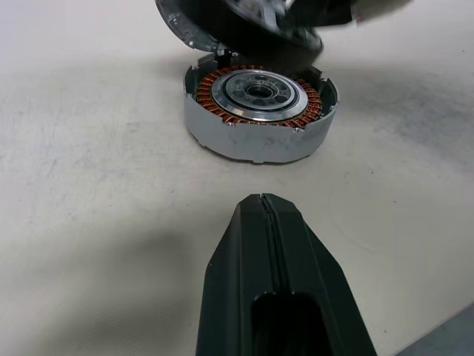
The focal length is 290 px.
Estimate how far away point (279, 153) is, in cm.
15.7
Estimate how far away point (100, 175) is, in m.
0.15
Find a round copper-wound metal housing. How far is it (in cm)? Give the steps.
Position in the image: (259, 111)
Edge pixels: (185, 97), (331, 123)
Span in pixels = √((331 - 185)² + (123 - 97)²) = 148 px
Physical span ≈ 8.3 cm
Distance from the camera = focal length × physical span / span in pixels = 290 × 8.3 / 148 = 16.3 cm
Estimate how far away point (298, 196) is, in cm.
15.2
